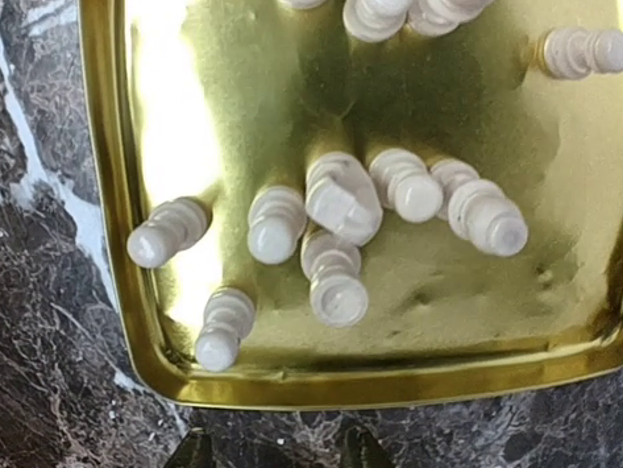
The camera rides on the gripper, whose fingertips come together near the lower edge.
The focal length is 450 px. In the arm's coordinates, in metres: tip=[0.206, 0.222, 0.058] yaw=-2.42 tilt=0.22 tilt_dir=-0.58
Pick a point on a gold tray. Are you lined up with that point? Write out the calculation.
Gold tray: pixel (216, 86)
Where the gripper would land: (287, 352)
Gap right in the picture ~ -0.019 m
Gap up in the picture ~ 0.080 m
Picture right, in the arm's axes = (cos(yaw), sin(yaw)) = (cos(-2.42), sin(-2.42)) = (-0.751, -0.661)
Picture up, in the arm's axes = (-sin(yaw), cos(yaw)) = (0.661, -0.751)
Move = gap right * picture right + gap up * picture up = -0.019 * (-0.751, -0.661) + 0.080 * (0.661, -0.751) = (0.067, -0.048) m
Target = tip + move = (0.206, 0.222) + (0.067, -0.048) = (0.273, 0.174) m
Length of the move = sqrt(0.067**2 + (-0.048)**2) = 0.082 m
Lined up (within 0.02 m)? 0.082 >= 0.02, so no
